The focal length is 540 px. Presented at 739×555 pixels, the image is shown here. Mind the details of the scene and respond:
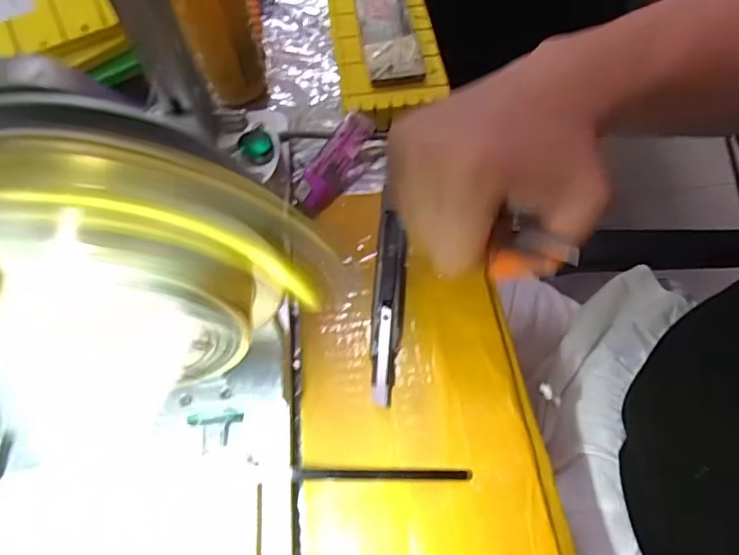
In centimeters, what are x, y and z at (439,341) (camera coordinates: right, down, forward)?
(4.2, 3.8, 31.4)

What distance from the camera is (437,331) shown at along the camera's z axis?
0.317 meters

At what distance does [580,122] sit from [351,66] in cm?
22.3

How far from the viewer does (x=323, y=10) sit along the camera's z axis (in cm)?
51.9

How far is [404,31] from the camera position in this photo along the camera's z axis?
44.7cm

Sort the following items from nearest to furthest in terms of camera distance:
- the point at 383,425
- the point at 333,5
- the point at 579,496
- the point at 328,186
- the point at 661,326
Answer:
1. the point at 383,425
2. the point at 579,496
3. the point at 328,186
4. the point at 661,326
5. the point at 333,5

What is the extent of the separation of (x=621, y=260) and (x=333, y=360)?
33.1 centimetres

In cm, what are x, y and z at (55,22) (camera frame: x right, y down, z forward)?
(-23.9, -19.4, 42.5)

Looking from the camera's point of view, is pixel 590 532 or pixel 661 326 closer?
pixel 590 532

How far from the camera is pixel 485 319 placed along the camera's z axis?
0.320m

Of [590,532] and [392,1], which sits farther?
[392,1]

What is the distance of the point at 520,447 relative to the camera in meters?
0.286

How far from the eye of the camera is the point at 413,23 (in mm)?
455

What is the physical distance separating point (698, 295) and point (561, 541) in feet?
1.047

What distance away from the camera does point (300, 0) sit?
0.531 m

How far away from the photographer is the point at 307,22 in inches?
20.16

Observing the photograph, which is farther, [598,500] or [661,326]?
[661,326]

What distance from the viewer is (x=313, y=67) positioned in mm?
481

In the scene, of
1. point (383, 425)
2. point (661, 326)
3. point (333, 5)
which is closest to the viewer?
point (383, 425)

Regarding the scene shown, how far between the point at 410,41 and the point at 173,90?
0.620 ft

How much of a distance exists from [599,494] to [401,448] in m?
0.133

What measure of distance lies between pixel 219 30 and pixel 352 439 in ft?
1.008

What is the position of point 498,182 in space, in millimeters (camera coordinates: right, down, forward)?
(57, -42, 237)
